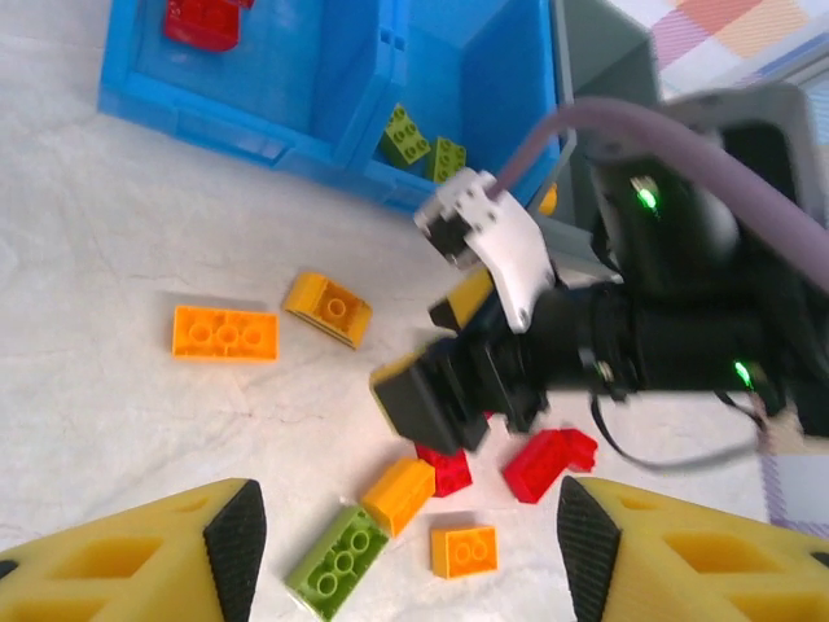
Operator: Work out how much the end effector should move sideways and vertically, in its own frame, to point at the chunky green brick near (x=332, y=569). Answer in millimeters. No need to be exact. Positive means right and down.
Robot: (-48, 213)
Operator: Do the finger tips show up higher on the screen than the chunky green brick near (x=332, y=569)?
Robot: yes
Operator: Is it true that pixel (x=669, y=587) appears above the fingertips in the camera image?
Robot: no
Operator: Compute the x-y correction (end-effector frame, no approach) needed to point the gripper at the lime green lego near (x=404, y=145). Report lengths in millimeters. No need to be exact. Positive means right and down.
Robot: (-2, -11)
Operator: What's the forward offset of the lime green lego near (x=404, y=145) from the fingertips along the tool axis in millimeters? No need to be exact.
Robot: 379
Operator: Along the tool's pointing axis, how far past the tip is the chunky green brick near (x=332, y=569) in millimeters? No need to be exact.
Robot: 148
